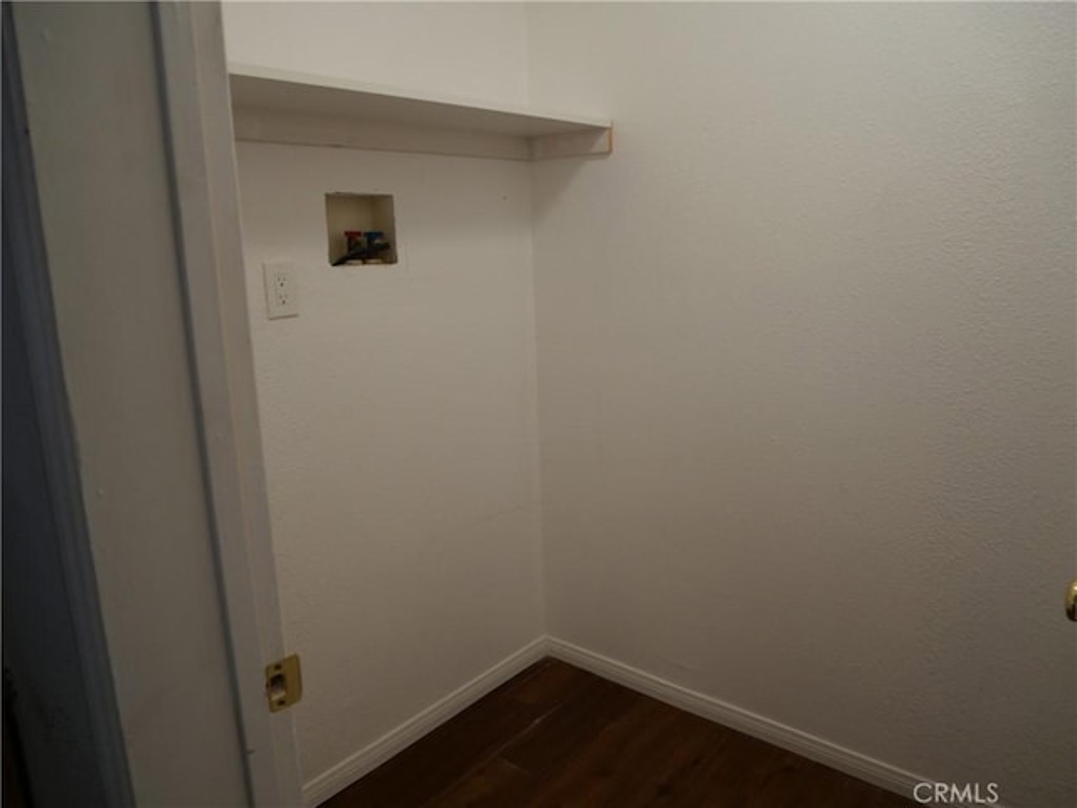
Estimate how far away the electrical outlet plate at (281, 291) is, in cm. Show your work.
Edge pixels: (279, 262), (284, 318)
Real size ≈ 13.4 cm
Size in pixels = √((284 - 279)² + (318 - 262)²) = 56 px
Focal length ≈ 740 px
Distance from the camera = focal length · real size / size in pixels = 740 · 13.4 / 56 = 177.1 cm
